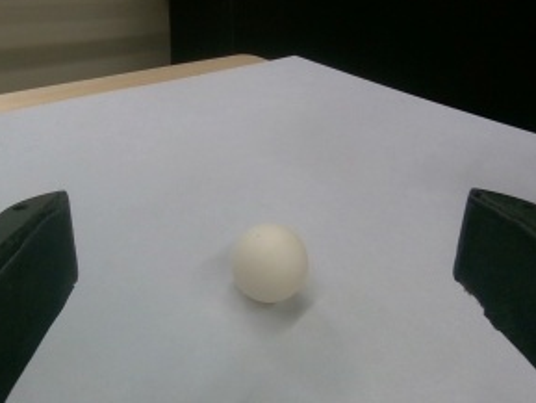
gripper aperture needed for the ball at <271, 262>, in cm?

That'd be about 3.8 cm.

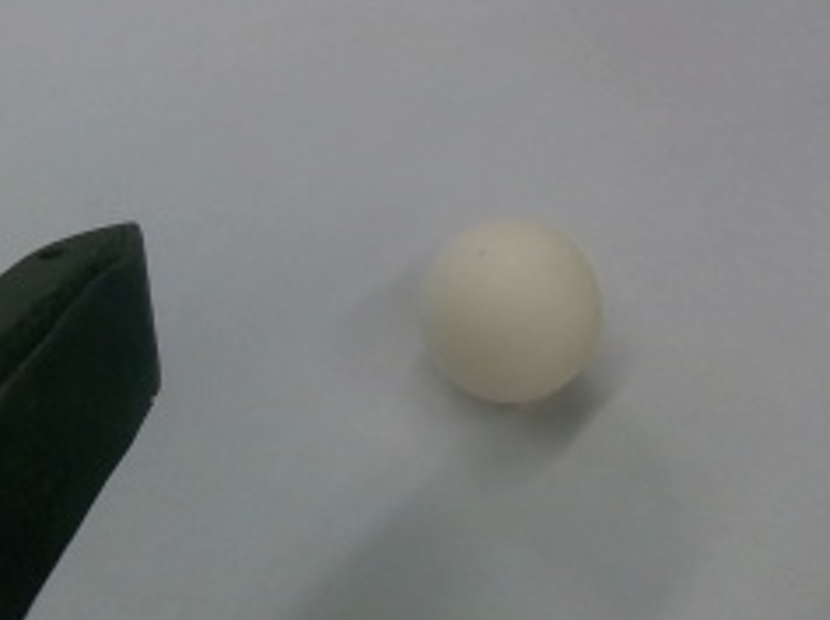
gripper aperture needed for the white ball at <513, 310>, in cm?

That'd be about 3.9 cm.

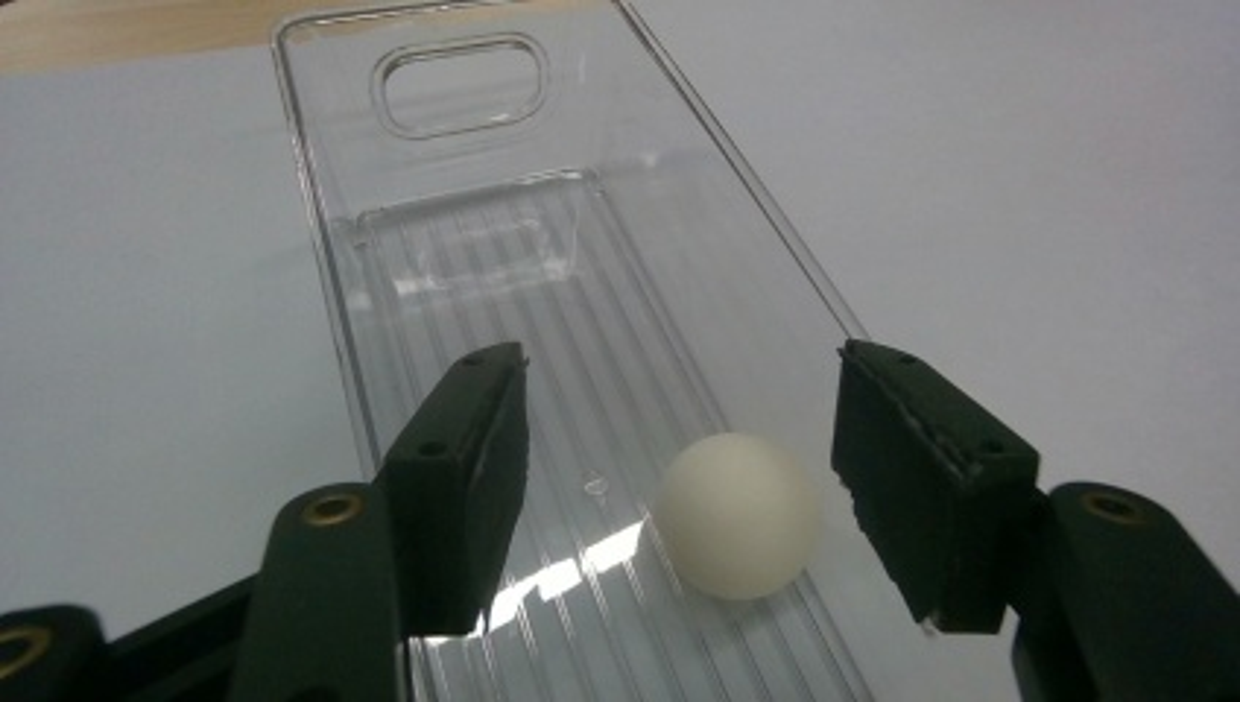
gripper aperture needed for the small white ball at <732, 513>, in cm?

That'd be about 3.8 cm.

